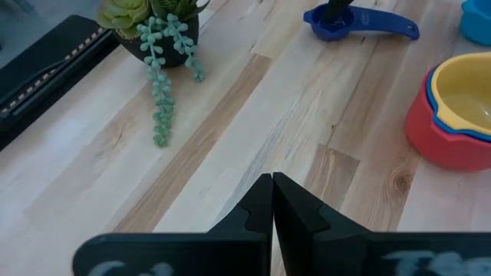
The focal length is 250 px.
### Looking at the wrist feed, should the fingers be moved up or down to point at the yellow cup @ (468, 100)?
up

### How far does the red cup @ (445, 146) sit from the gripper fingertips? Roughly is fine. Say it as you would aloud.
fifteen centimetres

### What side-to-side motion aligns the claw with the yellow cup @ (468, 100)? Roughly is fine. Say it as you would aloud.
right nineteen centimetres

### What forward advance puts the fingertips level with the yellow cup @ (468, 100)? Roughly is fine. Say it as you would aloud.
twelve centimetres

